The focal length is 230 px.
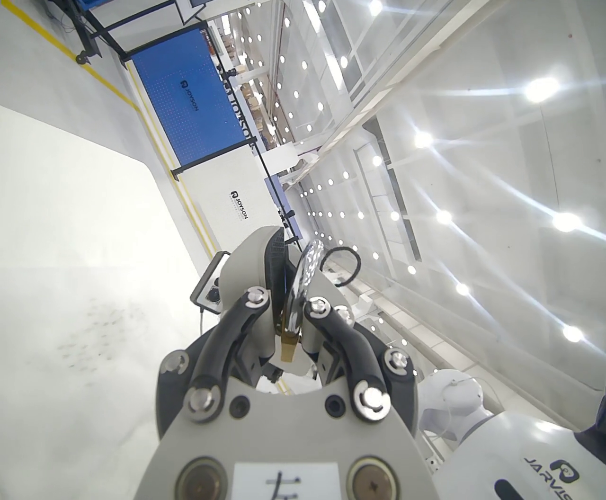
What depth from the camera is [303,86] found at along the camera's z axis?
291.18 inches

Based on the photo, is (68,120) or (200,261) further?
(200,261)

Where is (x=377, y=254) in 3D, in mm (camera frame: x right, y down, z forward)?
(2920, 160, 7889)

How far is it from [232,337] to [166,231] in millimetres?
544

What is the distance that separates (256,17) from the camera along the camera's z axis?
6.560 metres

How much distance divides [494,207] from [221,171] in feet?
17.757

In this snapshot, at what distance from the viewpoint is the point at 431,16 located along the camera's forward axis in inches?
153.55

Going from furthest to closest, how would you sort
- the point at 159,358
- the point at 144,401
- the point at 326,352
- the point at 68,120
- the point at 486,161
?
the point at 486,161 > the point at 68,120 > the point at 159,358 > the point at 144,401 > the point at 326,352

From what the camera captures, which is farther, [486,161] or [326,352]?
[486,161]

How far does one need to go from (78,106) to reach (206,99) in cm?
154.7

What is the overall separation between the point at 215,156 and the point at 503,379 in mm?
8182

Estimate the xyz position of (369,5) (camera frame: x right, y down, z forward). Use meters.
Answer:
(1.753, -5.653, 4.784)

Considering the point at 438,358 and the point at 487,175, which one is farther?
the point at 438,358

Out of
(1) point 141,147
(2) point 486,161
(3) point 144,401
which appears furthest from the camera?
(2) point 486,161

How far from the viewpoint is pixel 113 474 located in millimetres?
199

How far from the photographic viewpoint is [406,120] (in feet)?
18.112

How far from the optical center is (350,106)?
6.368 m

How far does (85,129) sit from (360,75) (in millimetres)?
6706

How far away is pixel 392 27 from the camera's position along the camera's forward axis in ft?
15.104

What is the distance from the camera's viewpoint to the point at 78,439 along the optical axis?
182mm

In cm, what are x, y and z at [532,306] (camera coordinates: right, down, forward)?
(510.8, 120.7, 448.8)

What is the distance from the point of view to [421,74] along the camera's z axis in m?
4.818

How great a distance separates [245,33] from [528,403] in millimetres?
13107
